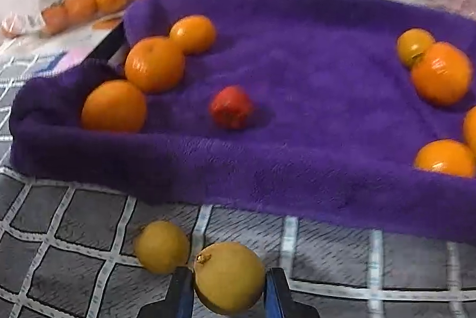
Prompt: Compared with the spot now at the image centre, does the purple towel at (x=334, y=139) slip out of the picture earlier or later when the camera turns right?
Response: Later.

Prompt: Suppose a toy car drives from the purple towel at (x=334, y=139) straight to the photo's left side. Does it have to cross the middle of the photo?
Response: Yes.

